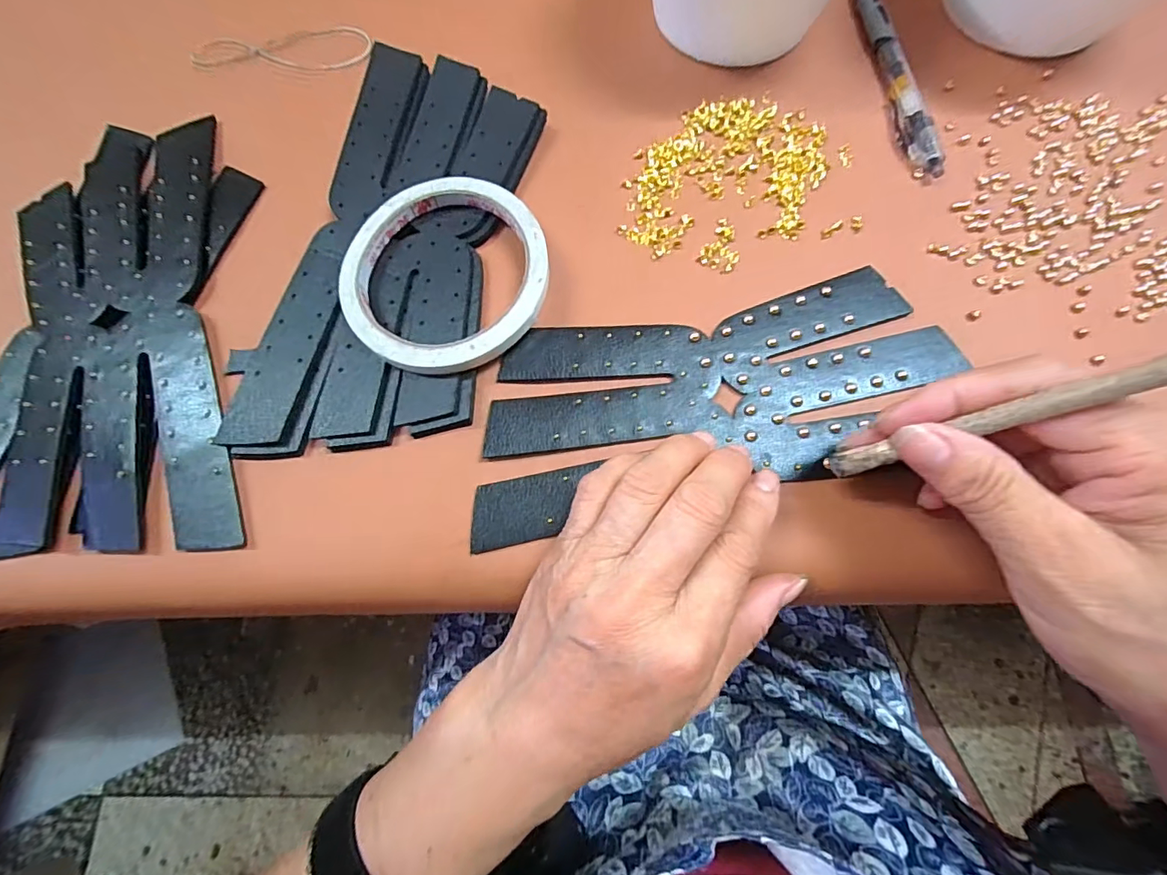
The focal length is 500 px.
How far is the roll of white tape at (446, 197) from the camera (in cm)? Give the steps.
Edge pixels: (337, 278), (549, 278)
Actual size: about 9.7 cm
Size in the image = 549 - 337 = 212 px
Distance = focal length * actual size / size in the image = 500 * 9.7 / 212 = 22.9 cm
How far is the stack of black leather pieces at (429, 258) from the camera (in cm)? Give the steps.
Edge pixels: (392, 46), (288, 458)
Actual size: about 20.3 cm
Size in the image = sqrt((392 - 288)^2 + (458 - 46)^2) = 425 px
Distance = focal length * actual size / size in the image = 500 * 20.3 / 425 = 23.9 cm
